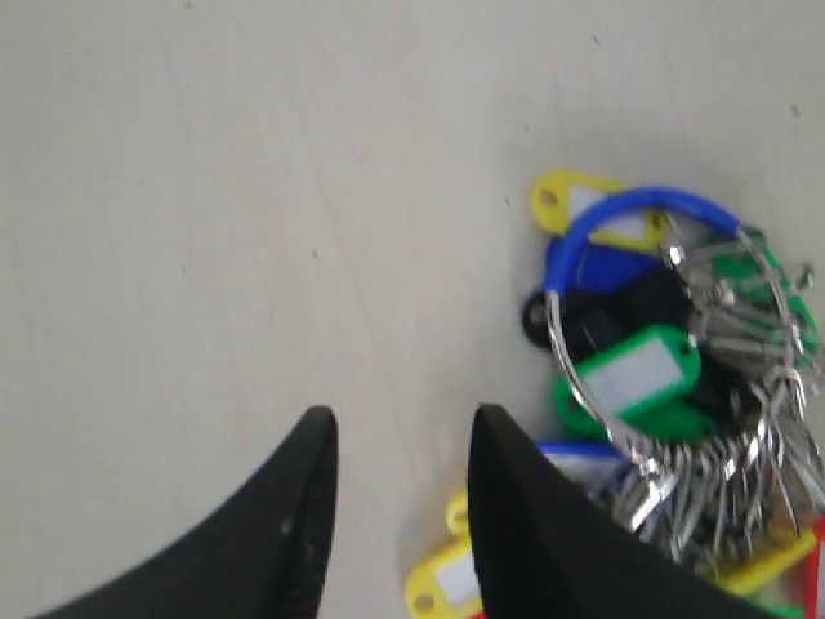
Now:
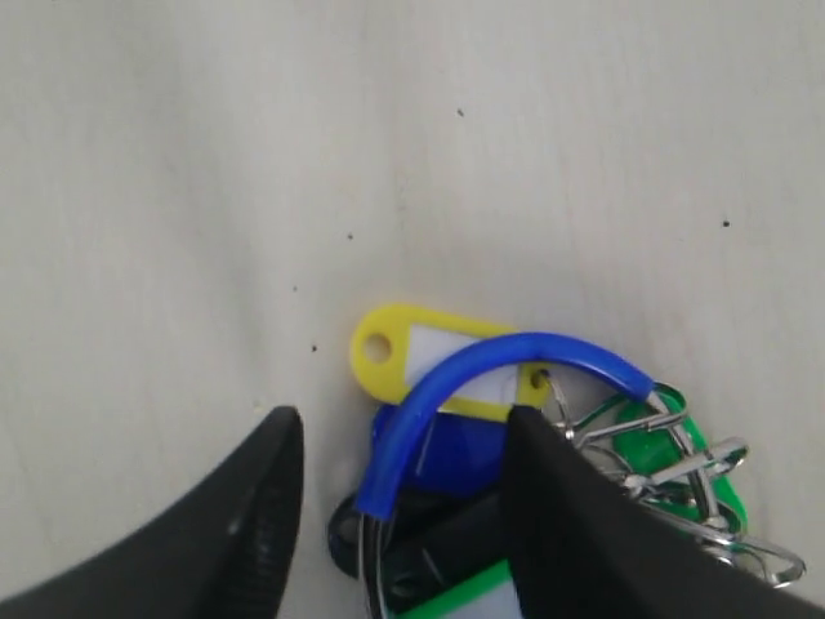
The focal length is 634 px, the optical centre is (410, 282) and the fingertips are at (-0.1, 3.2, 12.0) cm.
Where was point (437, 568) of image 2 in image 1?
[592, 339]
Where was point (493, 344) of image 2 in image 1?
[624, 198]
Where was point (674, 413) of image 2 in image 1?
[756, 244]
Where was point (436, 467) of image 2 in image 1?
[590, 273]
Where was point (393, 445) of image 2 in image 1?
[559, 265]
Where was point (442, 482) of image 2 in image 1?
[594, 284]
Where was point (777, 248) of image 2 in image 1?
out of view
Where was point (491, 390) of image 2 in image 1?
[625, 225]
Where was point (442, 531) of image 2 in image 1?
[596, 316]
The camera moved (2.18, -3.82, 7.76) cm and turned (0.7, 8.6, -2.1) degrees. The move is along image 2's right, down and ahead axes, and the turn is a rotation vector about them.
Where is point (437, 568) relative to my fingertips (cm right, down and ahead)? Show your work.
Match in image 1: (592, 339)
Lens distortion: small
Without the rotation = (592, 339) rotated by (-0.7, -8.6, 2.1) degrees = (490, 350)
Shift in y = 350 − 568 = -218 px
Pixels from centre = 350 − 282 = 68 px
Depth = (focal length × move down − pixels from centre × move ahead) ÷ shift = (634 × (-3.82) − 68 × 7.76) ÷ (-218) = (-2421.88 − 527.68) ÷ (-218) = -2949.56 ÷ (-218) = 13.5 cm
Right of the camera = (x − centre x) × depth ÷ focal length = (437 − 410) × 13.5 ÷ 634 = 0.6 cm
Down from the camera = (y − centre y) × depth ÷ focal length = (568 − 282) × 13.5 ÷ 634 = 6.1 cm
From the fingertips = (right, down, depth) − fingertips = (0.6, 6.1, 13.5) − (-0.1, 3.2, 12.0) = (0.7, 2.9, 1.5) cm
Is that point where the fingertips would close? no
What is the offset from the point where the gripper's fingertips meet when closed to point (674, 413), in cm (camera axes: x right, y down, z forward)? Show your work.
Match in image 1: (756, 244)
Lens distortion: small
Without the rotation = (756, 244) rotated by (-0.7, -8.6, 2.1) degrees = (642, 264)
Shift in y = 264 − 413 = -149 px
Pixels from centre = 264 − 282 = -18 px
Depth = (focal length × move down − pixels from centre × move ahead) ÷ shift = (634 × (-3.82) − (-18) × 7.76) ÷ (-149) = (-2421.88 − (-139.68)) ÷ (-149) = -2282.2 ÷ (-149) = 15.3 cm
Right of the camera = (x − centre x) × depth ÷ focal length = (674 − 410) × 15.3 ÷ 634 = 6.4 cm
Down from the camera = (y − centre y) × depth ÷ focal length = (413 − 282) × 15.3 ÷ 634 = 3.2 cm
From the fingertips = (right, down, depth) − fingertips = (6.4, 3.2, 15.3) − (-0.1, 3.2, 12.0) = (6.5, 0.0, 3.3) cm
Is that point where the fingertips would close? no
